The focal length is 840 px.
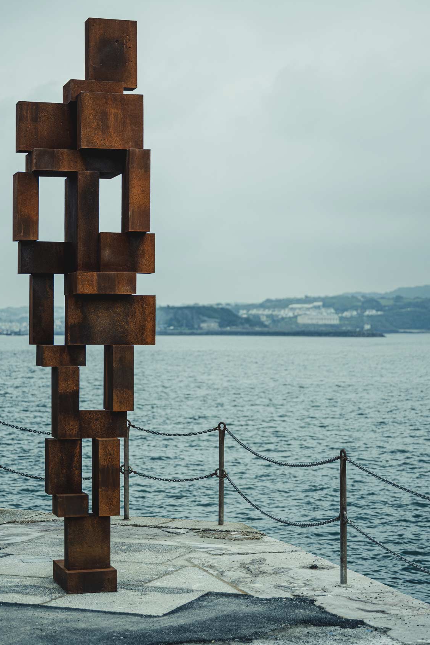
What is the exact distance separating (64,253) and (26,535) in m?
3.70

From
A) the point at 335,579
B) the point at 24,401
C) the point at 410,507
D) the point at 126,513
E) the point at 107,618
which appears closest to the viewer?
the point at 107,618

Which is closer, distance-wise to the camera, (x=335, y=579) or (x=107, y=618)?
(x=107, y=618)

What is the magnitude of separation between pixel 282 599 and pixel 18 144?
15.1 ft

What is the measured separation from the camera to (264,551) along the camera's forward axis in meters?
9.04

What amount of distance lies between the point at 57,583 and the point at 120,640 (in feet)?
5.63

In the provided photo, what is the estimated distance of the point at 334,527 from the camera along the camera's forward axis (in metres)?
18.9

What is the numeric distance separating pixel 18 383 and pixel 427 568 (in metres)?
59.1

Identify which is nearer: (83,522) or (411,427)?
(83,522)

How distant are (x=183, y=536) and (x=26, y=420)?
34293mm

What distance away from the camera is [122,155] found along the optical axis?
7.48 m

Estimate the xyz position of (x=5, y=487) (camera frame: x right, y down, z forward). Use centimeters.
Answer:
(-611, 482, 2425)

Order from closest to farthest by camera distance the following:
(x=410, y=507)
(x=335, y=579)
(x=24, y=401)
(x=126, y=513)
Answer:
(x=335, y=579), (x=126, y=513), (x=410, y=507), (x=24, y=401)

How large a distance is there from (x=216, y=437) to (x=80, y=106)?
2804 cm

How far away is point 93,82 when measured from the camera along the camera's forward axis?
7.37 meters

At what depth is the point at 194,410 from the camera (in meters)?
48.8

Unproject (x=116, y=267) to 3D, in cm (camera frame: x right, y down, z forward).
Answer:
(-87, -48, 738)

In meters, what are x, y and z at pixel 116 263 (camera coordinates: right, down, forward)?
(-0.87, -0.52, 7.38)

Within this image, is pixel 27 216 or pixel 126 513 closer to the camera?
pixel 27 216

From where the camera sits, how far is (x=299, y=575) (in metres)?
8.09

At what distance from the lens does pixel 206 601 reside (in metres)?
7.05

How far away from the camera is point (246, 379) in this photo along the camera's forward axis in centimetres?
7887

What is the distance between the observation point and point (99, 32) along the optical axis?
7.42 metres
